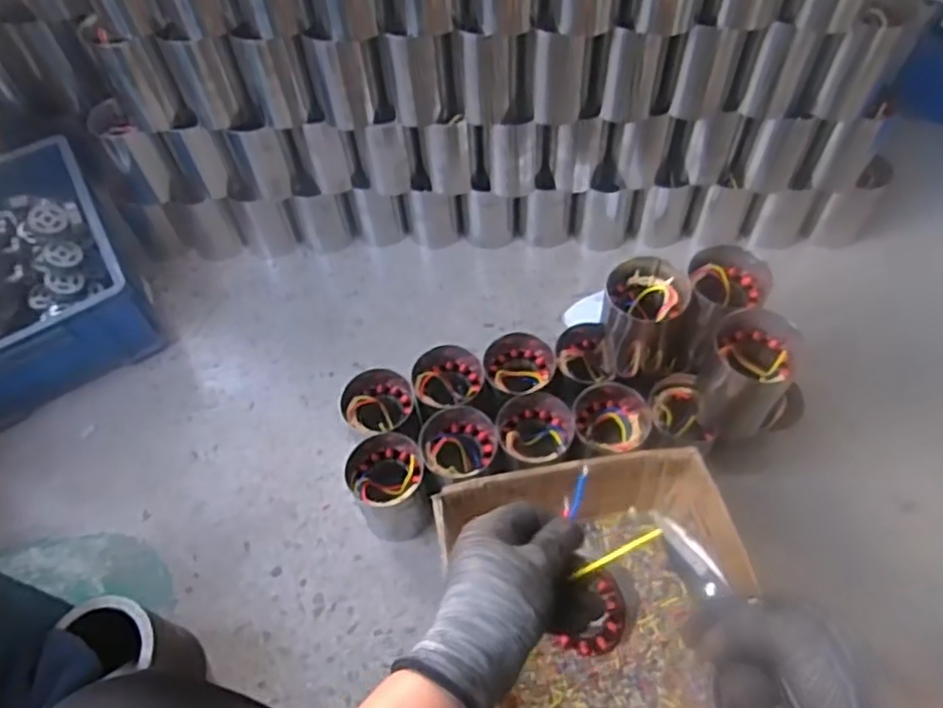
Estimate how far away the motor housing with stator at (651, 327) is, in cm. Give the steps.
Opposite edges: (660, 257), (618, 380)
Real span ~ 15.8 cm
Apparent span = sqrt((660 - 618)**2 + (380 - 257)**2) = 130 px
Focal length ~ 690 px
Depth = focal length * real span / apparent span = 690 * 15.8 / 130 = 83.9 cm
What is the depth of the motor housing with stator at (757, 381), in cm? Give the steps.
Opposite edges: (750, 308), (750, 437)
Real span ~ 14.9 cm
Apparent span = 437 - 308 = 129 px
Depth = focal length * real span / apparent span = 690 * 14.9 / 129 = 79.7 cm
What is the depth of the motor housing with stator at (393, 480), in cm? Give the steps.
Opposite edges: (387, 432), (387, 541)
Real span ~ 13.8 cm
Apparent span = 541 - 432 = 109 px
Depth = focal length * real span / apparent span = 690 * 13.8 / 109 = 87.4 cm
